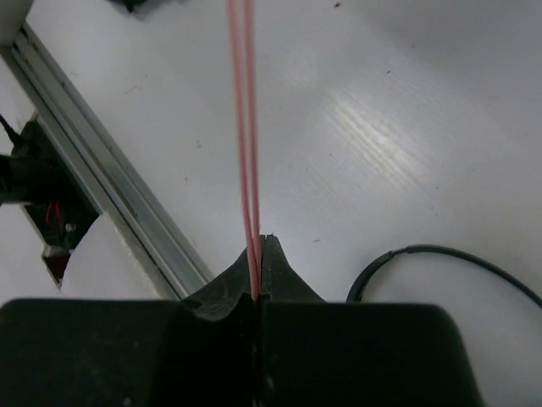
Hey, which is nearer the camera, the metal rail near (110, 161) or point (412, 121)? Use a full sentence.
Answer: Weighing the metal rail near (110, 161) against point (412, 121) for camera distance, the nearer is point (412, 121).
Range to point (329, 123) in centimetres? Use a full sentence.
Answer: Relative to the camera, point (329, 123) sits at a depth of 29.5 cm.
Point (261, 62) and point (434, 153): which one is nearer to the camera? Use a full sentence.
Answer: For point (261, 62) versus point (434, 153), closer to the camera is point (434, 153).
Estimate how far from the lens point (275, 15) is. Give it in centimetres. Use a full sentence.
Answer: The camera is separated from point (275, 15) by 31.9 cm.
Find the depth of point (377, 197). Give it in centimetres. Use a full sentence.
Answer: Relative to the camera, point (377, 197) sits at a depth of 27.6 cm.
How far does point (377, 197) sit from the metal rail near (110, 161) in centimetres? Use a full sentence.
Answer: Taking depth into account, the metal rail near (110, 161) and point (377, 197) are 33.0 cm apart.
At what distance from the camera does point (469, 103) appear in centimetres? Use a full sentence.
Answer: From where the picture was taken, point (469, 103) is about 24.8 cm away.
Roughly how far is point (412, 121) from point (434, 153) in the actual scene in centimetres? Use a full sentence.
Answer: From point (412, 121) to point (434, 153) it is 3.2 cm.
